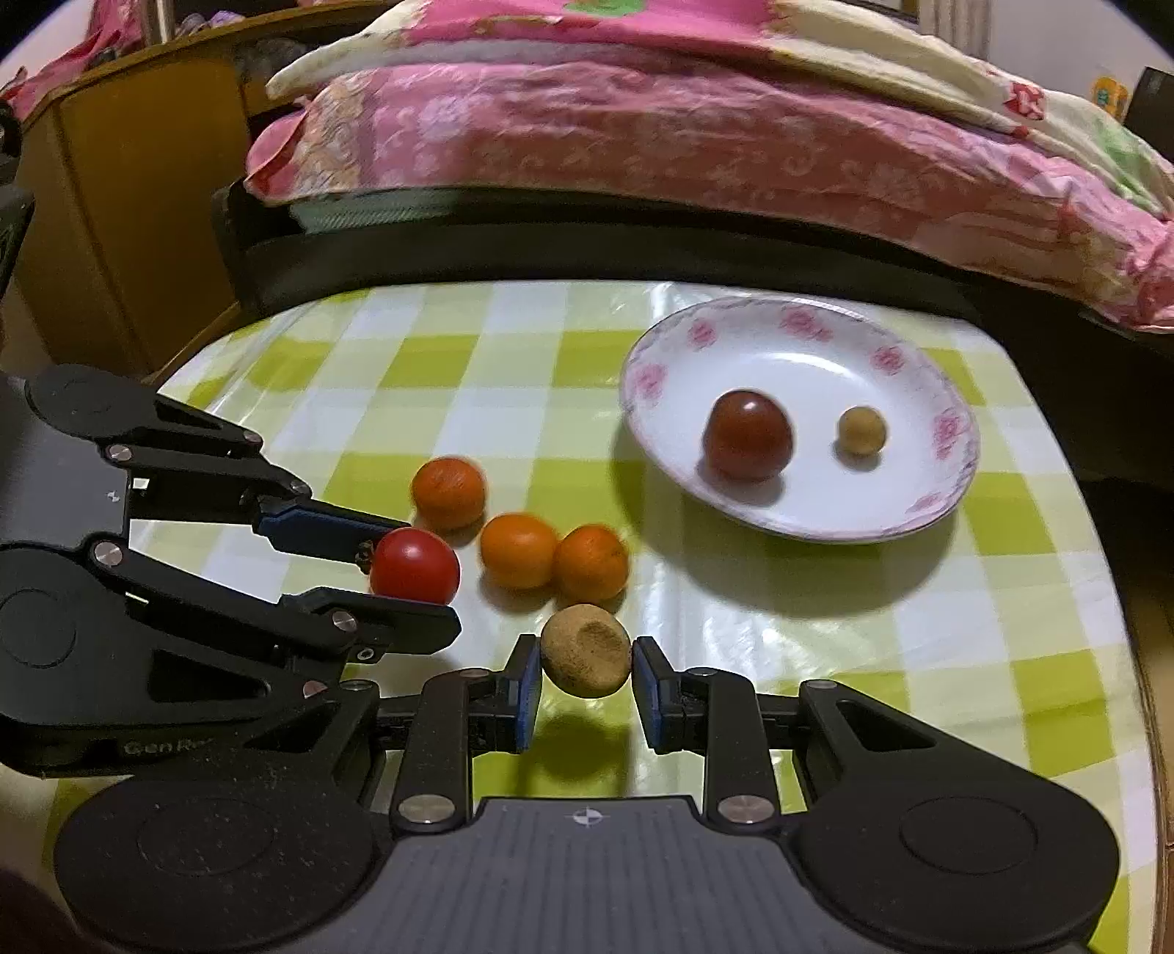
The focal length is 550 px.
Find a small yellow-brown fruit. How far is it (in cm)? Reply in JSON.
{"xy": [585, 643], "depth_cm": 14.3}
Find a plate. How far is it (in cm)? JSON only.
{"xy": [821, 359], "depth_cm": 29.2}
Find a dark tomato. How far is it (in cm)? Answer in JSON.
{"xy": [413, 564], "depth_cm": 15.7}
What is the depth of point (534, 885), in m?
0.041
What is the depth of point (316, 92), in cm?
33.1
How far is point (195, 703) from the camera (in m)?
0.074
